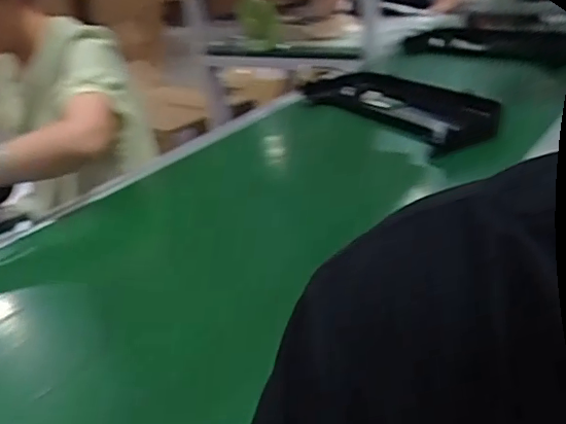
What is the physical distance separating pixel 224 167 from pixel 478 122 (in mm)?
496

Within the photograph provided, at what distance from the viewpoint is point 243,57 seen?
217.9cm

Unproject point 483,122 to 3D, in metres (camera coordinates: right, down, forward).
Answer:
(0.352, -0.157, 1.021)

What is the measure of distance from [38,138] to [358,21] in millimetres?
1463

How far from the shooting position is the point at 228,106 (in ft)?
8.322

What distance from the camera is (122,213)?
40.69 inches

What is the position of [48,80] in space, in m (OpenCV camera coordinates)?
(-0.476, -0.267, 1.180)

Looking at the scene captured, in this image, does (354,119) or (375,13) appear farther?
(375,13)

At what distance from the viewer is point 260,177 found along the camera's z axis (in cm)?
116.5

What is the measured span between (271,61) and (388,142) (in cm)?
117.0

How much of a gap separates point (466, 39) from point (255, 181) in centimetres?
85.0

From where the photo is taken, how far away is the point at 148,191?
1073mm

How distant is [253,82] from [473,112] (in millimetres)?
1590

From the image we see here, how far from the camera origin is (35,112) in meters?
1.267

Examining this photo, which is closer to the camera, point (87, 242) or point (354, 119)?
point (87, 242)

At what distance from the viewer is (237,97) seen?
2538 millimetres

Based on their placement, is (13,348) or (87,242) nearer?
(13,348)

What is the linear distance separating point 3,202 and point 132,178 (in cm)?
23.1

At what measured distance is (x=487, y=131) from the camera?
1017 mm

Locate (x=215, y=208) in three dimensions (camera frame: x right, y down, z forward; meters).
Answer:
(-0.131, -0.007, 1.128)

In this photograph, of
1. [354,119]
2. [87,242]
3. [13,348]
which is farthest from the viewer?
[354,119]

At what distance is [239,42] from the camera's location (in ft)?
6.934

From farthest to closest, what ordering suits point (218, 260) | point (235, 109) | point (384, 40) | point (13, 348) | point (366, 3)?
point (235, 109) > point (366, 3) > point (384, 40) > point (218, 260) > point (13, 348)
